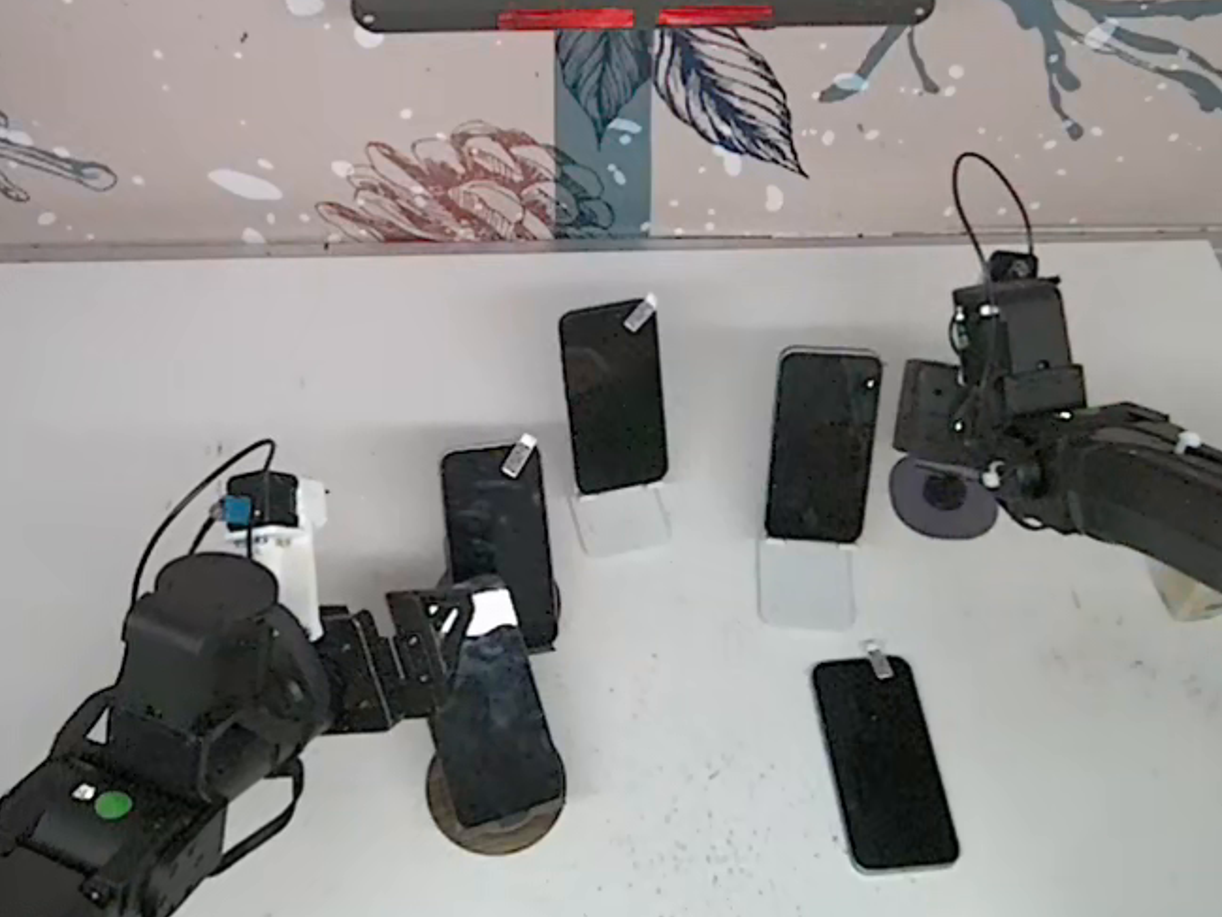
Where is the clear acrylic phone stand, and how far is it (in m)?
(803, 582), 1.008 m
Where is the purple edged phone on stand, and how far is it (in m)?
(499, 524), 0.933 m
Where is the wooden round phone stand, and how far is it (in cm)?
(498, 835), 86.5 cm
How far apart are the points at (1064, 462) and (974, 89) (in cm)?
52.9
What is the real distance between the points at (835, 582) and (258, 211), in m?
0.615
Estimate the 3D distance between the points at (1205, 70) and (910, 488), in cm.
44.7
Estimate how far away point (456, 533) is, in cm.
92.8
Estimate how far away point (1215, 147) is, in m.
1.209
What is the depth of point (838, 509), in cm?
98.0
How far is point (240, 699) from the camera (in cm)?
63.3
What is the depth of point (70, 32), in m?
1.100
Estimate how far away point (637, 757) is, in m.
0.928
